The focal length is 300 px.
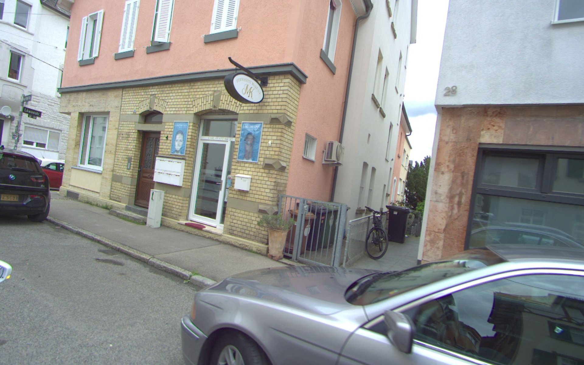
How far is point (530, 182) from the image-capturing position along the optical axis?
4.19 m

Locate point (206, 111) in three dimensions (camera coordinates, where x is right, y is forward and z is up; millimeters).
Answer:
(-2180, 7573, 1932)

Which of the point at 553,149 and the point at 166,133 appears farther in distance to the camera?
the point at 166,133

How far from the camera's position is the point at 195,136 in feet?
25.8

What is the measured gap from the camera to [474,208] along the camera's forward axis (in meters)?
4.47

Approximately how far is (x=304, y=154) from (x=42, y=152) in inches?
882

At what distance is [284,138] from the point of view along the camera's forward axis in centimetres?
635

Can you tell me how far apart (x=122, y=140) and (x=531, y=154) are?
33.7 feet

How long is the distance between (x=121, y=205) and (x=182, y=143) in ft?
10.3

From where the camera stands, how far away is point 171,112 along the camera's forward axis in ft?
27.1

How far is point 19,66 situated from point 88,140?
14.5 metres

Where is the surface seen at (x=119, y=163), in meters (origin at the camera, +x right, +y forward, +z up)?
(-5.56, 9.57, 0.82)

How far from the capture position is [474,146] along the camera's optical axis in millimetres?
4408

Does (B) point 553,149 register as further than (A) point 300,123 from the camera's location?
No

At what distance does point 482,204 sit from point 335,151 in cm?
433

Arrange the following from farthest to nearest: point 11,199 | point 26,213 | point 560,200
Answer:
point 26,213 → point 11,199 → point 560,200

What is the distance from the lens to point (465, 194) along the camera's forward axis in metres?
4.42

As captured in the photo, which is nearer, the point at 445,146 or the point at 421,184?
the point at 445,146

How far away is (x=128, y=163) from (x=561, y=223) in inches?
398

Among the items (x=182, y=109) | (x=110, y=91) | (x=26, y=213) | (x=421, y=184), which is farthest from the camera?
(x=421, y=184)

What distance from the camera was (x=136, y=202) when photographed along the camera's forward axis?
30.3 feet

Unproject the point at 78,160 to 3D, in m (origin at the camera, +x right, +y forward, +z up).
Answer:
(-8.14, 11.35, 1.11)

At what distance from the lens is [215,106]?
7.30 m
